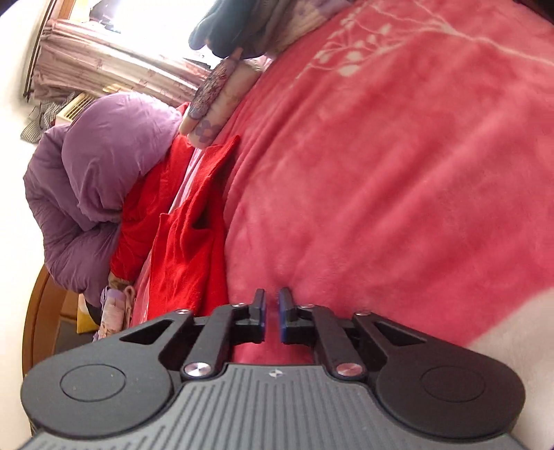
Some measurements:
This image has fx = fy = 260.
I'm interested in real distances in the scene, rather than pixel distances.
Point (87, 302) and point (148, 148) sit about 0.825m from each other.
The distance separating point (381, 170) and point (402, 199) is roughly 0.022m.
Of point (381, 170) and point (87, 302), the lower depth value goes to point (381, 170).
Looking through the camera, point (148, 148) is about 0.672m away.
